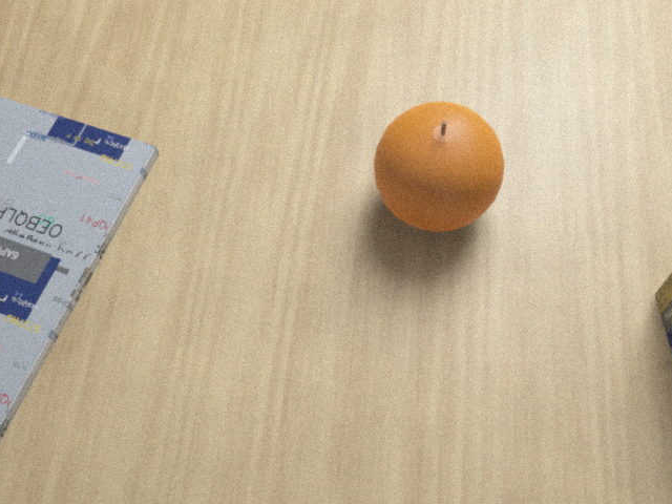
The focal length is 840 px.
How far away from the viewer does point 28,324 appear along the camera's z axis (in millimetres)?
460

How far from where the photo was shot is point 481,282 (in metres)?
0.470

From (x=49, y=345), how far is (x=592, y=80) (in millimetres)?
362

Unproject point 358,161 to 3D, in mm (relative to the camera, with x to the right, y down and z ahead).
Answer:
(14, -55, 508)

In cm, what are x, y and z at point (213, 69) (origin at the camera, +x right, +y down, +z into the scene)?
(-7.9, -11.7, 54.2)

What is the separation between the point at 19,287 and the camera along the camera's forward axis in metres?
0.470

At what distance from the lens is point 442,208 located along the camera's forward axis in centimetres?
43.9

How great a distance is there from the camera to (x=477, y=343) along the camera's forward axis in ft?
1.490

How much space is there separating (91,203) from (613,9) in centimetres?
35.6

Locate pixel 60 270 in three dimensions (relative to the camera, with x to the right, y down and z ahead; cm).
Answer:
(-15.4, 1.0, 47.4)

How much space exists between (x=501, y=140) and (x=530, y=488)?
0.208 meters

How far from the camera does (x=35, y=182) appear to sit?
0.500m

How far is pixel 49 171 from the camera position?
19.78 inches

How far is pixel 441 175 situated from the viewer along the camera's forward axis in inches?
16.97

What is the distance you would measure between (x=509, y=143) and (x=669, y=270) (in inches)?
4.68

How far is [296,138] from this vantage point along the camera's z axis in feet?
1.696
